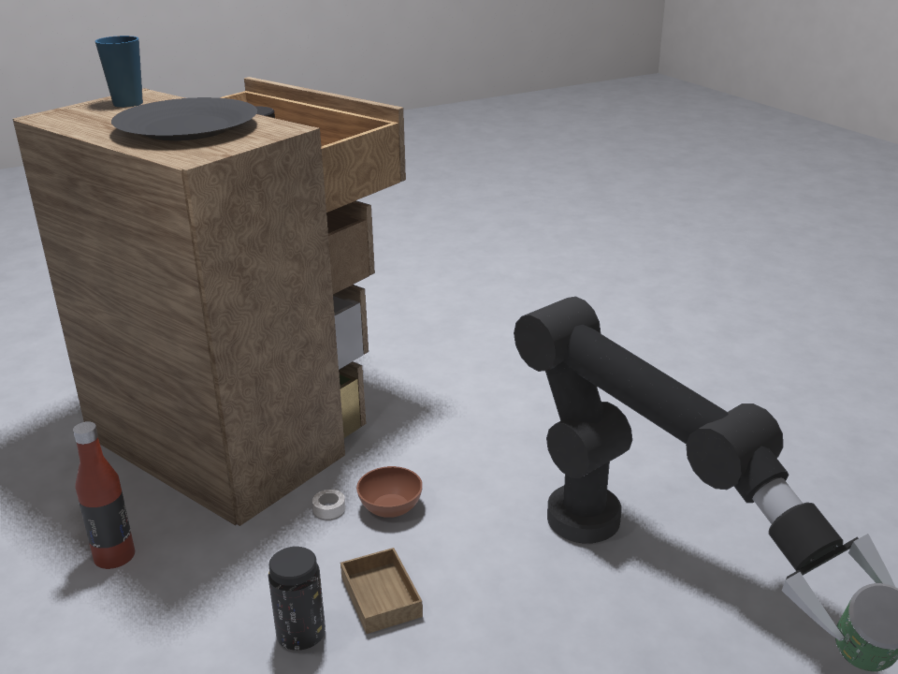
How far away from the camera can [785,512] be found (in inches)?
45.25

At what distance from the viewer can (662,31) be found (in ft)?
13.47

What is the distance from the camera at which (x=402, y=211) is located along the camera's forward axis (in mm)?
2680

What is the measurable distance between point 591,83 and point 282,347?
2968 millimetres

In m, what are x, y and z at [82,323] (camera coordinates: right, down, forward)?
(-0.600, -0.022, 1.520)

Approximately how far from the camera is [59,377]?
186.8cm

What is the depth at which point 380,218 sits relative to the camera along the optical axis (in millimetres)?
2630

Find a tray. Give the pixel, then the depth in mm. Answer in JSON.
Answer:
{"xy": [381, 590], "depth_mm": 1327}

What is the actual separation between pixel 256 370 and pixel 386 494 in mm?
307

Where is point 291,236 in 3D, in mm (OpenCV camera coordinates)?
(-232, -148, 1365)

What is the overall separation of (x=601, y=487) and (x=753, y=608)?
0.27 metres

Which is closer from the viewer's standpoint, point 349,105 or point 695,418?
point 695,418

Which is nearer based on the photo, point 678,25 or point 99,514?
point 99,514

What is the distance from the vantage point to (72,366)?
1607 millimetres

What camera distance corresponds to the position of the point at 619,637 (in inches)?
49.16

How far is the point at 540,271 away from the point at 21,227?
1.46 metres

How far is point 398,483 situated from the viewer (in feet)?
4.99

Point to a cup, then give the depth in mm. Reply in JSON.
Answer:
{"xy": [122, 68], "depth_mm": 1434}

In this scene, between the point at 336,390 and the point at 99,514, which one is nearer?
the point at 99,514
